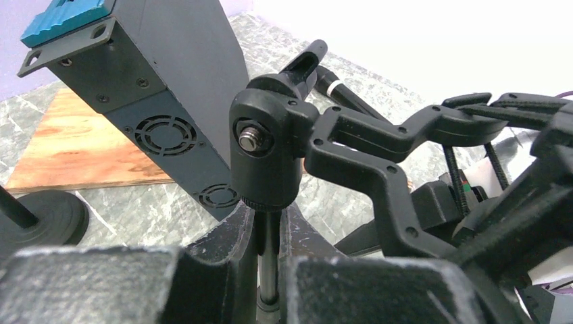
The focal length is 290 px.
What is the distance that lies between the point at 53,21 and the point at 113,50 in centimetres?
2.5

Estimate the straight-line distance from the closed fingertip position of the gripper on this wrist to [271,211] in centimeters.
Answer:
4.6

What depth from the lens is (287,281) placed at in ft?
0.108

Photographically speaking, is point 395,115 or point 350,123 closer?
point 350,123

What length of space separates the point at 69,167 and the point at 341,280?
1.619ft

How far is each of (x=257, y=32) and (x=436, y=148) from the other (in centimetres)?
51.8

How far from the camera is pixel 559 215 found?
92 millimetres

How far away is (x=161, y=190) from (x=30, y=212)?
5.78 inches

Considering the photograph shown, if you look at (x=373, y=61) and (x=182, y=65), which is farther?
(x=373, y=61)

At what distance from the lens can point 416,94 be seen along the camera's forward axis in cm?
63.1

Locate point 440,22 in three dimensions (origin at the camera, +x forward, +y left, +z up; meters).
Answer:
(0.563, -0.301, 0.276)

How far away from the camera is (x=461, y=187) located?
0.148 m

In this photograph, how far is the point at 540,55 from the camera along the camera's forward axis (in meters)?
0.496

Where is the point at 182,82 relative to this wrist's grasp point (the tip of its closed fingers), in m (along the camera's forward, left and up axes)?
(0.038, 0.060, 0.070)

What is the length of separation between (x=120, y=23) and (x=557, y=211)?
183 millimetres

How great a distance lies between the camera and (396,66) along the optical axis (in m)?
0.669

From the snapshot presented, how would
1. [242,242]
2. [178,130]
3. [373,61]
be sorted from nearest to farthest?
[242,242] < [178,130] < [373,61]

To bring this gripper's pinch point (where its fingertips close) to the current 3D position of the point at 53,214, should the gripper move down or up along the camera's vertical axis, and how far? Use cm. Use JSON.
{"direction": "down", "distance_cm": 4.5}

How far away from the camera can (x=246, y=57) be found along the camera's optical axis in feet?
2.184

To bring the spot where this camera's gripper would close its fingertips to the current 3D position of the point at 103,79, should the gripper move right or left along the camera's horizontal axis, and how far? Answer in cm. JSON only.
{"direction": "left", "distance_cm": 8.6}

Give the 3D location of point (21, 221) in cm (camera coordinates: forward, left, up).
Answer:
(33.0, 30.2, -6.6)

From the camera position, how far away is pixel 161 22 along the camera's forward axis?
186mm

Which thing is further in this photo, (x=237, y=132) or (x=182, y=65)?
(x=182, y=65)

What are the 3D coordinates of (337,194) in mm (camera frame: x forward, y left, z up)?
(438, -78, -45)

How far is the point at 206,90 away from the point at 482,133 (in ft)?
0.632

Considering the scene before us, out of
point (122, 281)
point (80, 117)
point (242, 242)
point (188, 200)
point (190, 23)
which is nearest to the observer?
point (122, 281)

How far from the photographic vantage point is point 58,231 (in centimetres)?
34.5
